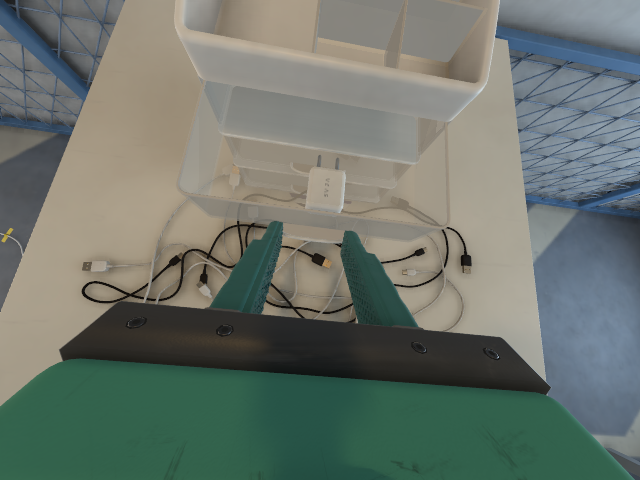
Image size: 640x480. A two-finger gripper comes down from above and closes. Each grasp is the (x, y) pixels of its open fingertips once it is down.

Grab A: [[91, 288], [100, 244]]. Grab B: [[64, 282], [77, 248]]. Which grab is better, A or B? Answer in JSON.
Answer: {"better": "A", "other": "misses"}

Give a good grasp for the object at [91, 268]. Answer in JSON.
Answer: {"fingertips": [[96, 284], [107, 249]]}

